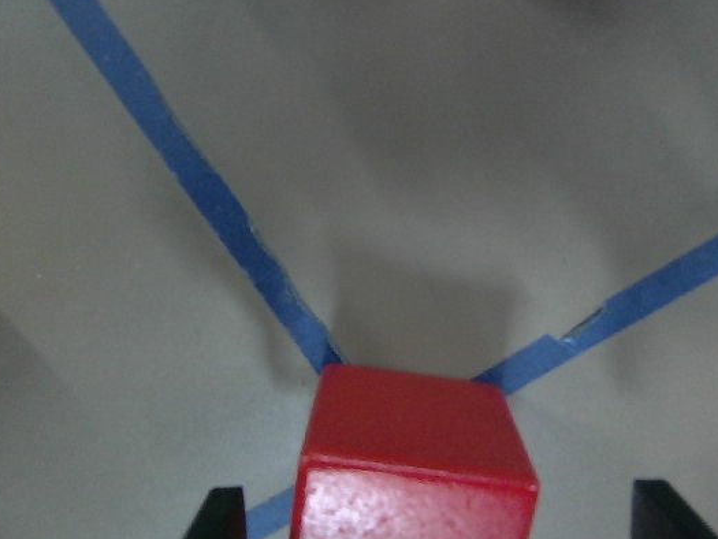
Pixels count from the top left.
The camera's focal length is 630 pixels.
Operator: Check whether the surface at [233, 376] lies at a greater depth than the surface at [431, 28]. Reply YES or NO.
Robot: YES
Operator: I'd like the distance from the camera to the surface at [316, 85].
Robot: The surface at [316, 85] sits about 15.6 cm away.
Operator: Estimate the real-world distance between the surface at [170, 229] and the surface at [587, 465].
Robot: Best guess: 13.3 cm.
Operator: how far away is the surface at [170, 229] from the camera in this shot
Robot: The camera is 16.8 cm from the surface at [170, 229].
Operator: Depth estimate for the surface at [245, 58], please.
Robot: Maybe 15.5 cm.
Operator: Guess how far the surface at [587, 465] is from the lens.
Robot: Somewhere near 17.8 cm.
